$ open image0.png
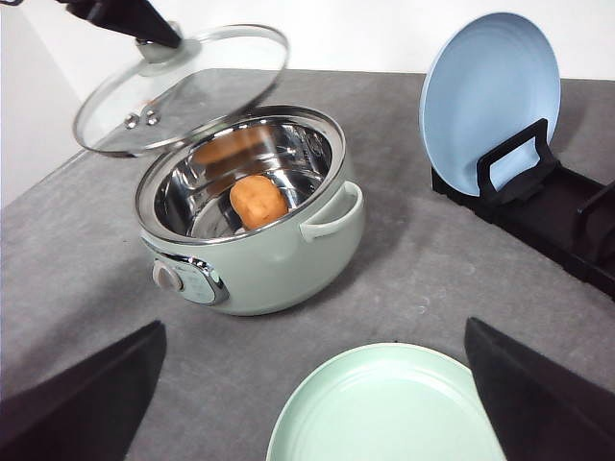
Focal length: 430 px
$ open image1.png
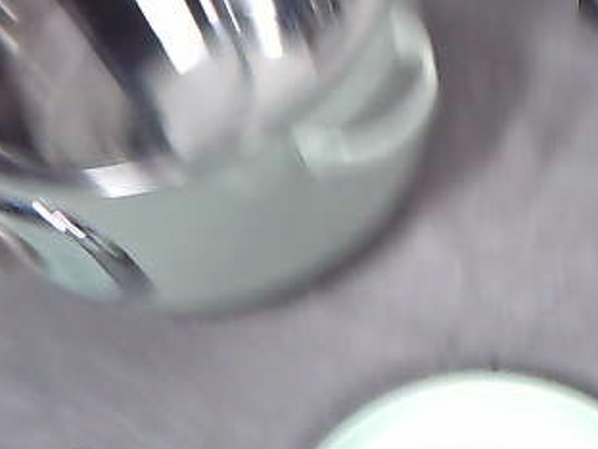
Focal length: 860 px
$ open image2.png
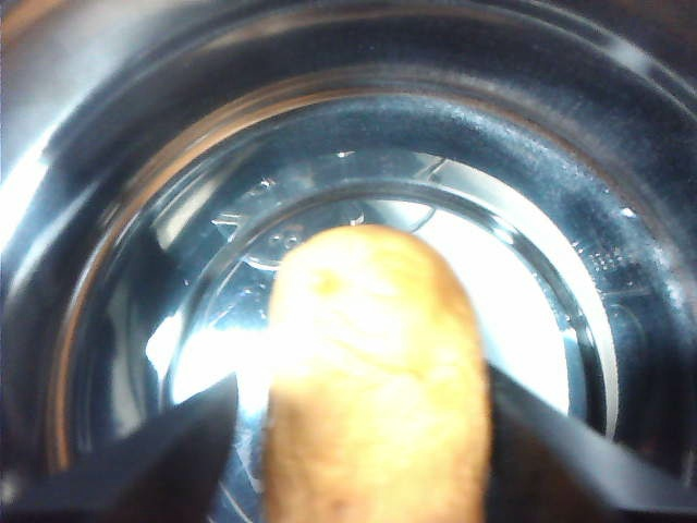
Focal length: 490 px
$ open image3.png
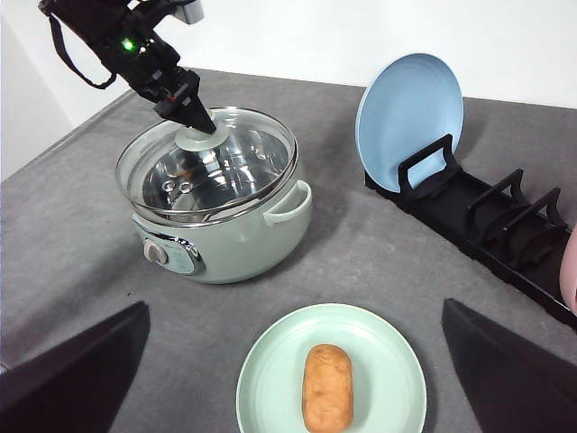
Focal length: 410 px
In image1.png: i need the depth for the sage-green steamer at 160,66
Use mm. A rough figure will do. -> 518
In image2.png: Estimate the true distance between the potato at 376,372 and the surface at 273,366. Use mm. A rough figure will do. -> 23
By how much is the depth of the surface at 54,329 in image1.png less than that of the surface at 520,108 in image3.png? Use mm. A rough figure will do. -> 256
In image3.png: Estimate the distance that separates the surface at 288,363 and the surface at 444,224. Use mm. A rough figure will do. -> 283
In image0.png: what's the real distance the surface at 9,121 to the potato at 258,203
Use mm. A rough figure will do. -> 1174
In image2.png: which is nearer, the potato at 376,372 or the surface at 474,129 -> potato at 376,372
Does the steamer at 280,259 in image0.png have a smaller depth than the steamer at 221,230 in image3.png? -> yes
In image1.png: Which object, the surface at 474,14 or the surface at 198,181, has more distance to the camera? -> surface at 474,14
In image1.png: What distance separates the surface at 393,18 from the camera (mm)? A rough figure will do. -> 384
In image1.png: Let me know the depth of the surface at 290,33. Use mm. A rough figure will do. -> 513
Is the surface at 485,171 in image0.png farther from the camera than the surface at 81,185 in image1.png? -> yes
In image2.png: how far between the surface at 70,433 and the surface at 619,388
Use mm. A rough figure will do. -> 151
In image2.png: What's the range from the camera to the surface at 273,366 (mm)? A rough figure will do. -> 102
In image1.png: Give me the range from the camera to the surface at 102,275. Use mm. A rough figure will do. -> 411
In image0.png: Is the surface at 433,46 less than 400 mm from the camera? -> no
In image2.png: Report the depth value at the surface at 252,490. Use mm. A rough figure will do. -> 140
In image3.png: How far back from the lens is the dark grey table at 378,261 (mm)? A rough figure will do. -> 569
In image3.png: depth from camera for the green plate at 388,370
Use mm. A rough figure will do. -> 453
